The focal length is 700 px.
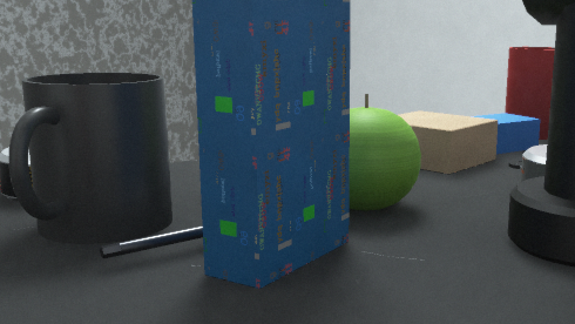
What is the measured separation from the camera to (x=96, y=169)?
44.3cm

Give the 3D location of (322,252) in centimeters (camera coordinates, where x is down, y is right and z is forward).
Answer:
(5.5, 2.1, 41.8)

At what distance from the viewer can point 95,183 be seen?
0.45m

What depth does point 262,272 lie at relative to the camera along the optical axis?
37.1 cm

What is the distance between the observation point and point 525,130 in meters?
0.73

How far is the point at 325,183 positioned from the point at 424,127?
251 mm

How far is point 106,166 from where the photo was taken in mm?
444

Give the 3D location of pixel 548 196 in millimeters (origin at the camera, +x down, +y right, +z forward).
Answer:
(21, 159, 412)

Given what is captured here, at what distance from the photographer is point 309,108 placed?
15.34 inches

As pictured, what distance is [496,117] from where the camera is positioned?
74.6cm

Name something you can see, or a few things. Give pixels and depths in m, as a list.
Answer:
- box (453,140): 0.622 m
- mug (93,156): 0.441 m

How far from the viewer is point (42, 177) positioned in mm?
454
